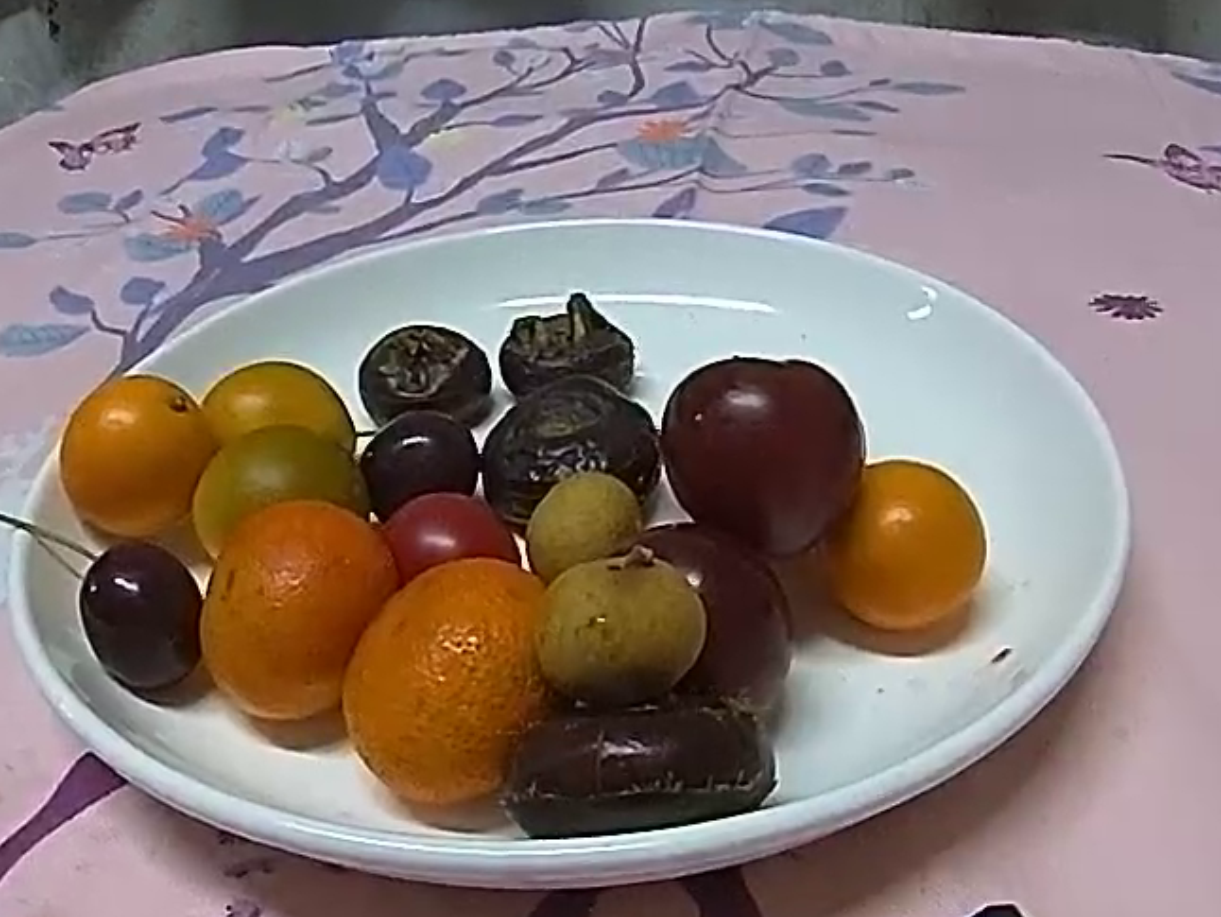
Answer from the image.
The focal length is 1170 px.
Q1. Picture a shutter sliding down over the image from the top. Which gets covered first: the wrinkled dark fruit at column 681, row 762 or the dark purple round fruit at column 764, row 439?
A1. The dark purple round fruit

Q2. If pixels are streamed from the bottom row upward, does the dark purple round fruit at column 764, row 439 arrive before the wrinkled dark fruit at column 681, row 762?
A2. No

